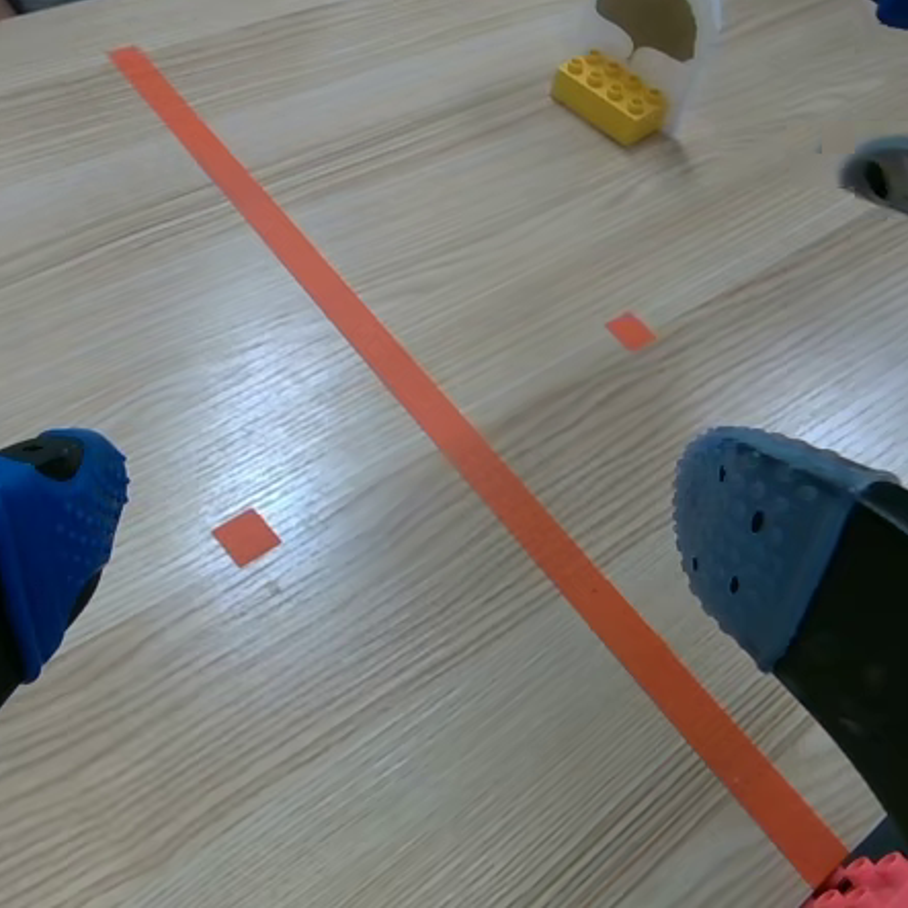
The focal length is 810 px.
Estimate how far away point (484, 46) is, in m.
0.532
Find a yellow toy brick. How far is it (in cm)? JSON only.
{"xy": [597, 87], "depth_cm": 48.3}
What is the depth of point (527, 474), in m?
0.345
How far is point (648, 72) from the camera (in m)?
0.480
